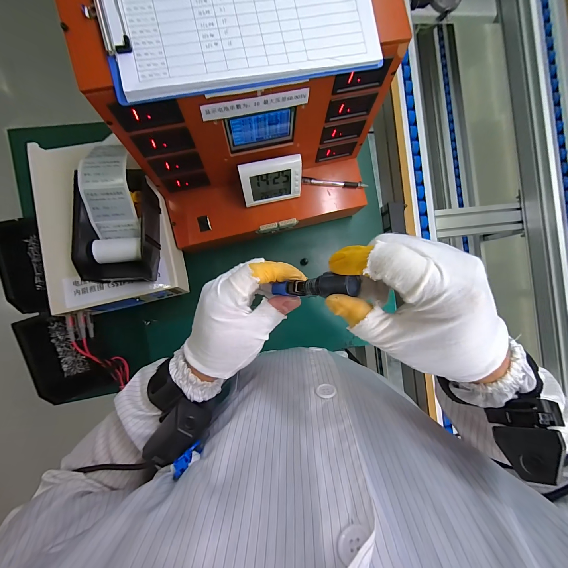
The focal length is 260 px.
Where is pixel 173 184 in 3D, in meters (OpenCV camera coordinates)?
(-0.203, -0.183, 0.490)

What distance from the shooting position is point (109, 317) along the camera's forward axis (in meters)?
0.552

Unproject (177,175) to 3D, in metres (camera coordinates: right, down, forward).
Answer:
(-0.188, -0.190, 0.468)

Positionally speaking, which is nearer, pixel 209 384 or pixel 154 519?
pixel 154 519

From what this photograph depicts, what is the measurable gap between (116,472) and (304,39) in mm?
515

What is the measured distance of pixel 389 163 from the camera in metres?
0.672

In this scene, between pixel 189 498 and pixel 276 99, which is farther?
pixel 276 99

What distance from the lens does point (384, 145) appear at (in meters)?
0.689

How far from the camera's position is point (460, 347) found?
146 millimetres

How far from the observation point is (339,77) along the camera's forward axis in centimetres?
36.4

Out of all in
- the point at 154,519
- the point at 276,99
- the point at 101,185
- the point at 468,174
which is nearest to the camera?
the point at 154,519

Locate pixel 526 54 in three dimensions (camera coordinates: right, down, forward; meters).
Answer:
(0.686, -0.645, 0.733)

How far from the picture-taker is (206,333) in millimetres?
225

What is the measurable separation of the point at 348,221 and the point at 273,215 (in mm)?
210

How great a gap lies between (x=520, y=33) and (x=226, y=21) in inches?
37.49

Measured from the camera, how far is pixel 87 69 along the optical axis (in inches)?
11.94

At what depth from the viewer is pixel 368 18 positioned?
31.6 centimetres

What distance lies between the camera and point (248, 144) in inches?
17.69

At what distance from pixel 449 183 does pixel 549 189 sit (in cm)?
39.9

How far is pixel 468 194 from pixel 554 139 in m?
0.352

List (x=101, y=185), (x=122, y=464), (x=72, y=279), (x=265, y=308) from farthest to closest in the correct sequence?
(x=72, y=279), (x=101, y=185), (x=122, y=464), (x=265, y=308)

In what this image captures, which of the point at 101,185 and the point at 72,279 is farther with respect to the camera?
the point at 72,279

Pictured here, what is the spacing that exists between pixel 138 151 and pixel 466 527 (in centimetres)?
53.7
